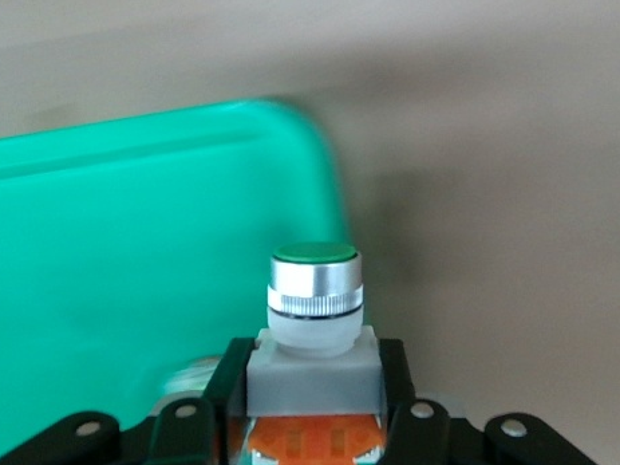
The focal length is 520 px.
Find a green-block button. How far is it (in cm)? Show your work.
Location: (307, 252)
Edge pixels: (275, 253), (356, 253)
Apparent span = 356 - 275 = 81 px
Real span ≈ 2.3 cm
Distance = focal length · real span / apparent span = 520 · 2.3 / 81 = 14.8 cm
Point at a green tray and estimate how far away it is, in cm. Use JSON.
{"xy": [93, 259], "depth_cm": 28.8}
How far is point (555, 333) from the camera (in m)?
0.291
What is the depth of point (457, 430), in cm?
11.7
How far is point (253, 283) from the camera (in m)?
0.288
